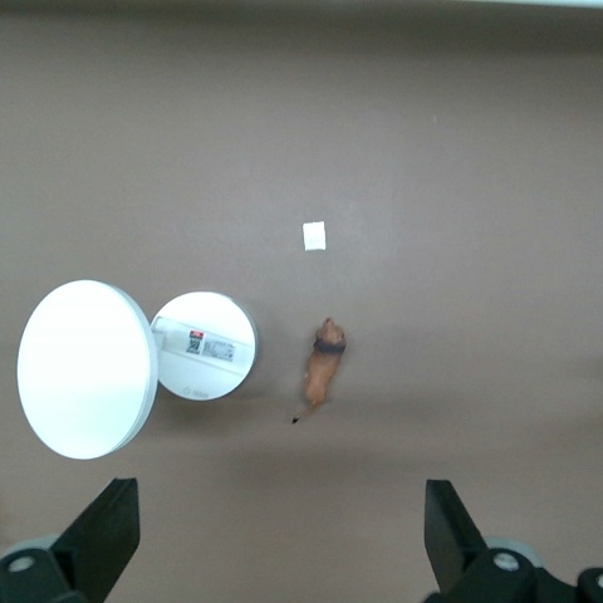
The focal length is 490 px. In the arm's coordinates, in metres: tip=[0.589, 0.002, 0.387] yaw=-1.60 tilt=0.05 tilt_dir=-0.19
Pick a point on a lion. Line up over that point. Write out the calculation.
Lion: pixel (323, 366)
Where the gripper would land: (303, 346)
Error right in the picture ~ 0.021 m
Error up in the picture ~ -0.014 m
Picture right, in the arm's axes = (cos(yaw), sin(yaw)) = (cos(-1.60), sin(-1.60)) = (-0.029, -1.000)
Picture up, in the arm's axes = (-sin(yaw), cos(yaw)) = (1.000, -0.029)
Move = error right * picture right + error up * picture up = 0.021 * (-0.029, -1.000) + (-0.014) * (1.000, -0.029) = (-0.015, -0.021) m
New position = tip + move = (0.589, 0.002) + (-0.015, -0.021) = (0.574, -0.019) m
Distance to move = sqrt((-0.015)**2 + (-0.021)**2) = 0.026 m
Lined up before moving (within 0.02 m)? 0.026 >= 0.02, so no
